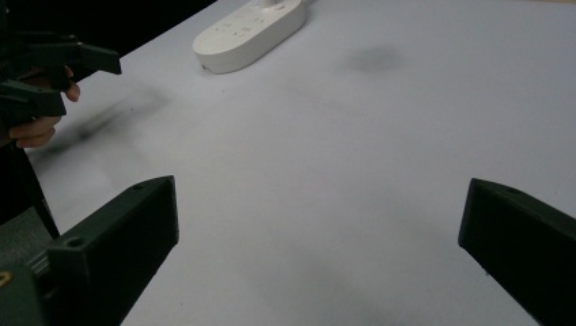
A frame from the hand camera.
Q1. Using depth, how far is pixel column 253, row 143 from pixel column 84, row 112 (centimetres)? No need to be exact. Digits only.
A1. 30

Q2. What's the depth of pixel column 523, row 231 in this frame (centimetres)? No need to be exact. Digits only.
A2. 7

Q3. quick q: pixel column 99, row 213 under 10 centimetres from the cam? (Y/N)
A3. Y.

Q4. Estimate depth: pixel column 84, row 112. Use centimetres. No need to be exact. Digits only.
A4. 43

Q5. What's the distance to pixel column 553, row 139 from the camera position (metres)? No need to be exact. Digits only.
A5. 0.21

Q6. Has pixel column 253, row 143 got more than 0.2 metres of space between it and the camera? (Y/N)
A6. Y.

